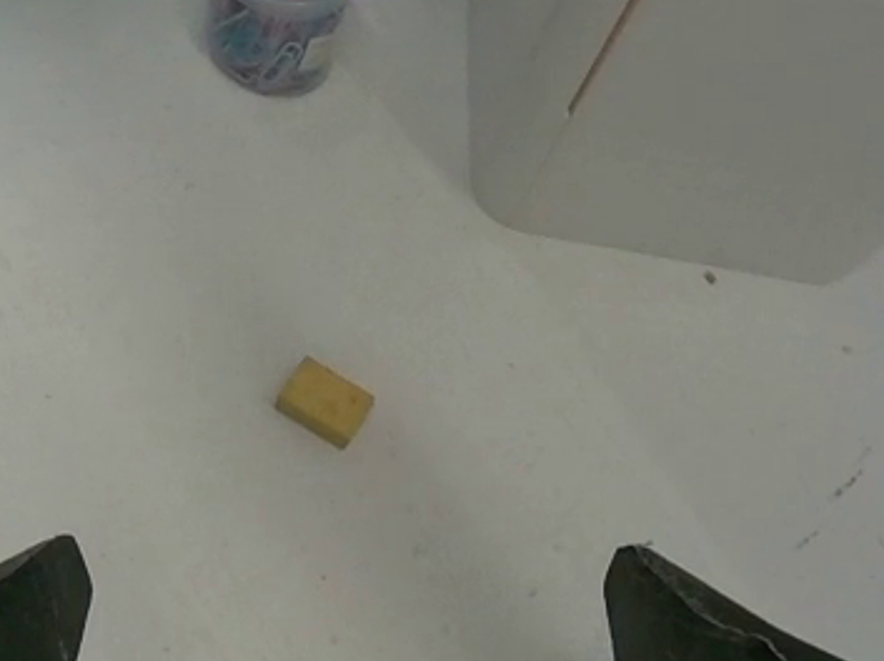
1. If the photo were rotated 90 degrees clockwise, which would be further left: the clip cup or the tan block at pixel (324, 401)?
A) the tan block B) the clip cup
A
2. Is it a mistake to try to cover the tan block at pixel (324, 401) with a cloth cut exactly to the outline of the clip cup?
A) yes B) no
B
3. Poking the clip cup so it moves toward the image's vertical centre line: right or left side?
A) left B) right
A
